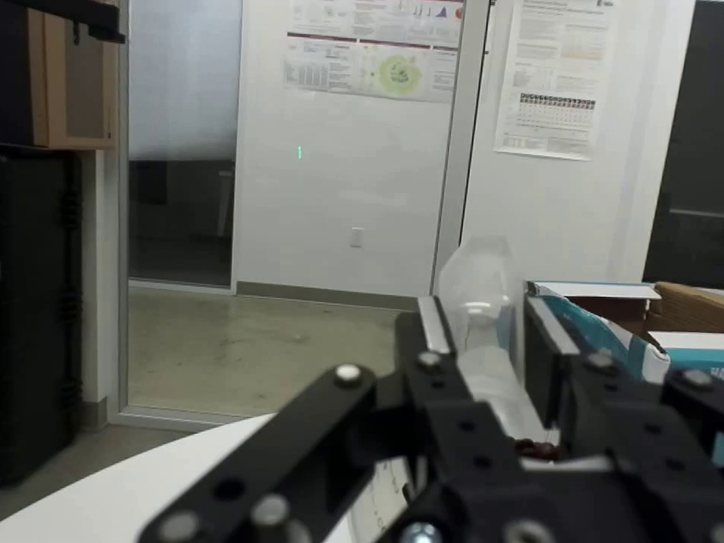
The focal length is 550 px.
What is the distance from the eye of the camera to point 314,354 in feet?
7.823

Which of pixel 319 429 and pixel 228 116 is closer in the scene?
pixel 319 429

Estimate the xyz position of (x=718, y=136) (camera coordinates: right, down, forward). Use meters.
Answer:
(1.721, -0.651, 2.632)

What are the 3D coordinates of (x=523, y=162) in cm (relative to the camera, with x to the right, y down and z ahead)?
(82.1, -55.6, 279.8)

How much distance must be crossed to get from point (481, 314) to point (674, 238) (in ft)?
9.912

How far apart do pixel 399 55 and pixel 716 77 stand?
4.958 ft

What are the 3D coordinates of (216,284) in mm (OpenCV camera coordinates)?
(-756, 68, 2891)

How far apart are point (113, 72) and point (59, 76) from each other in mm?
217

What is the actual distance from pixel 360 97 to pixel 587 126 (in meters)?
1.136

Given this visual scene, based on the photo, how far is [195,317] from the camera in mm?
2691

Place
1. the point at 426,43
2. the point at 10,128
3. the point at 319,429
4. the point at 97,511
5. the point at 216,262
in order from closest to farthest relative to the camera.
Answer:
the point at 319,429 → the point at 97,511 → the point at 10,128 → the point at 426,43 → the point at 216,262

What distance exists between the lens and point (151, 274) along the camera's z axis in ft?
9.549

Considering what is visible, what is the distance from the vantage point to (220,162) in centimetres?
275.0

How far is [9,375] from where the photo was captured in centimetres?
141.7

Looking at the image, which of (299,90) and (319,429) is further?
(299,90)

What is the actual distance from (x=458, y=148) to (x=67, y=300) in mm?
1255

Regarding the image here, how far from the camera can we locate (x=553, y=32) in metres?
2.653

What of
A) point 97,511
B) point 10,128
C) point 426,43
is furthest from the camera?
point 426,43

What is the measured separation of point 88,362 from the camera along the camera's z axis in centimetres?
175.3

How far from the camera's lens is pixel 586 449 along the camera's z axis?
0.118 meters

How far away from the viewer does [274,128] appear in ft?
8.856

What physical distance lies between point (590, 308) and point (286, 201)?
231.2 cm

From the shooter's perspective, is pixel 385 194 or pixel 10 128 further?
pixel 385 194
